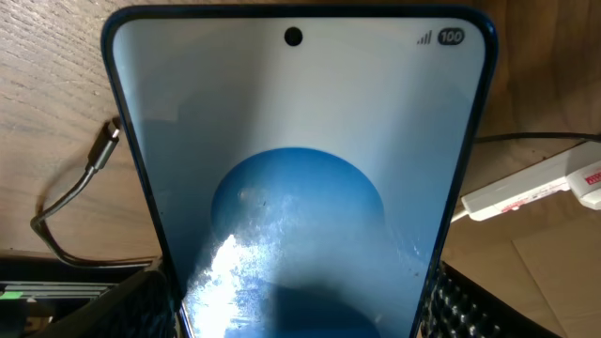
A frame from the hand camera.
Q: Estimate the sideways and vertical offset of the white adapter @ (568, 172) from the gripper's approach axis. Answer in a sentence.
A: The gripper should go 0.269 m right and 0.065 m down.
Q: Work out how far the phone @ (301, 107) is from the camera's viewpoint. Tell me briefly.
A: Maybe 0.067 m.
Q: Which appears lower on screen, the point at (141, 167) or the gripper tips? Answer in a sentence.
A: In the 2D image, the gripper tips appear lower than the point at (141, 167).
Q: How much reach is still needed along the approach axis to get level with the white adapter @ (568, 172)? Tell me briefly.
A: 0.204 m forward.
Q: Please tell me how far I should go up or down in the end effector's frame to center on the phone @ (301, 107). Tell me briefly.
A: Just 0.055 m up.
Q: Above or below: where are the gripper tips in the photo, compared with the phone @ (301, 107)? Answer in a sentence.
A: In the photo, the gripper tips are below the phone @ (301, 107).
